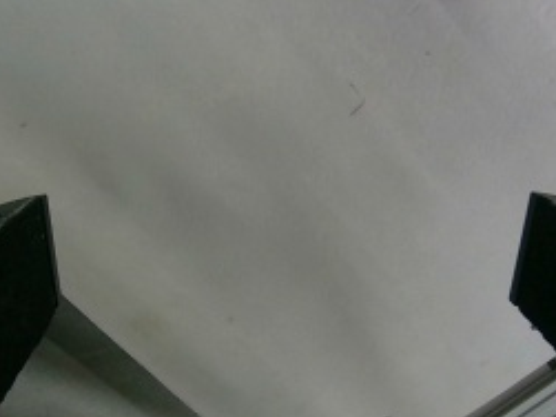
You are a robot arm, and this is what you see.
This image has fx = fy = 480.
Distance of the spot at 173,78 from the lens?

4.9 in

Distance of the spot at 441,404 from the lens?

6.9 in

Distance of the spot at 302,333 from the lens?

6.2 in

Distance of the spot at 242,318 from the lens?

6.0 in

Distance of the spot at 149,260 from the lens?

5.7 in

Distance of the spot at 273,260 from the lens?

5.8 in

